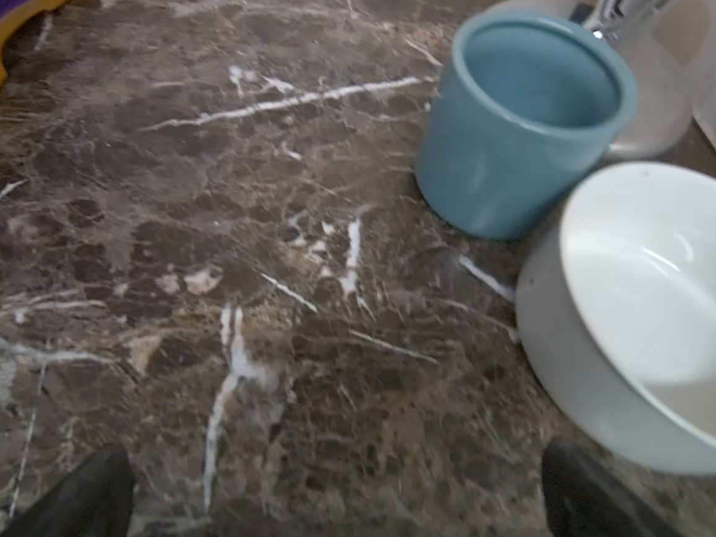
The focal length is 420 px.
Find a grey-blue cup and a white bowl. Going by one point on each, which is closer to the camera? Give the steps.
Grey-blue cup: at (537, 100), depth ~ 20.7 cm
White bowl: at (702, 345), depth ~ 18.2 cm
Depths: 18.2 < 20.7
Closer: white bowl
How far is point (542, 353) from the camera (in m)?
0.169
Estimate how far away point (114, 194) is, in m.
0.210
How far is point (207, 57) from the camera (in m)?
0.271
